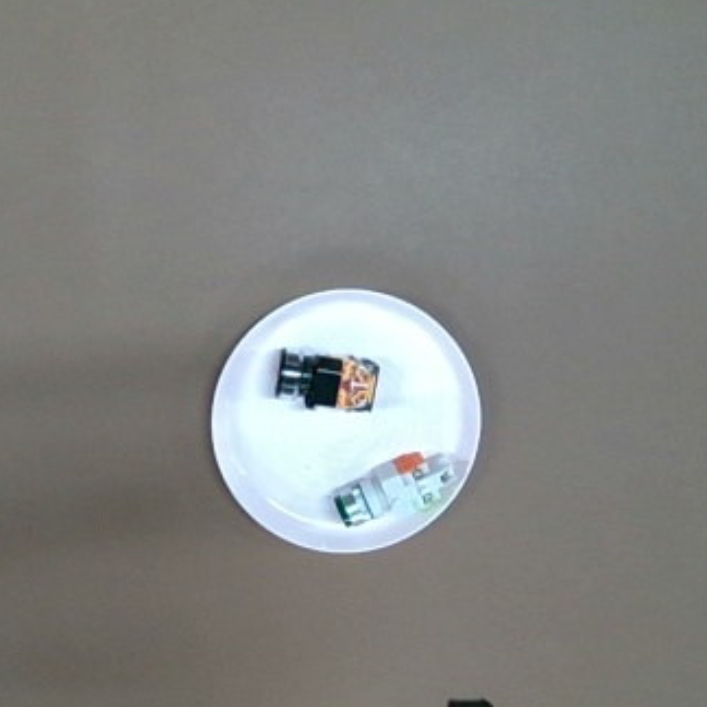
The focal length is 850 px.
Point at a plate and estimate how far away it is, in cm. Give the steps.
Pixel: (284, 452)
Endpoints: (250, 516), (440, 326)
Size in the image = sqrt((440 - 250)^2 + (516 - 326)^2) = 269 px
Real size: about 18.1 cm
Depth = focal length * real size / size in the image = 850 * 18.1 / 269 = 57.2 cm
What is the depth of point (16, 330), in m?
0.584
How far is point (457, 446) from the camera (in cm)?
56.4
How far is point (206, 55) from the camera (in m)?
0.548
